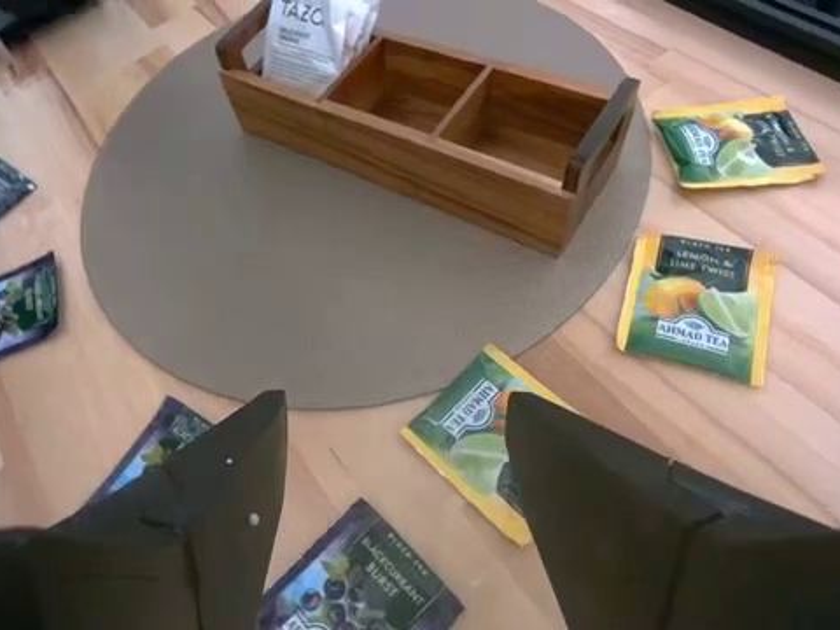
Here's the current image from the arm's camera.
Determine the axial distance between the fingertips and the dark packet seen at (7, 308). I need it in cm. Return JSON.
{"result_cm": 25}
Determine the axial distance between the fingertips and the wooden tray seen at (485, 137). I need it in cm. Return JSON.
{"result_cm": 28}
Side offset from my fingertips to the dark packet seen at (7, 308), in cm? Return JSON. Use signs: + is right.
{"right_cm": -23}
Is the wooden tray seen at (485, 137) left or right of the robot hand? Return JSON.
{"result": "right"}
